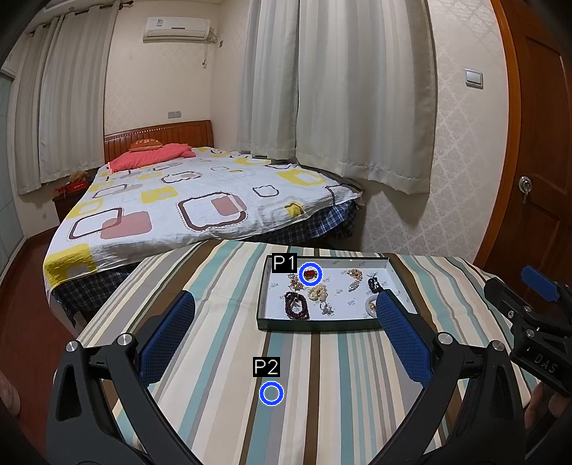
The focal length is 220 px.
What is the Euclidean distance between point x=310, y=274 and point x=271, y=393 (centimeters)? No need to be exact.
about 30 centimetres
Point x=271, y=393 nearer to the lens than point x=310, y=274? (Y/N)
Y
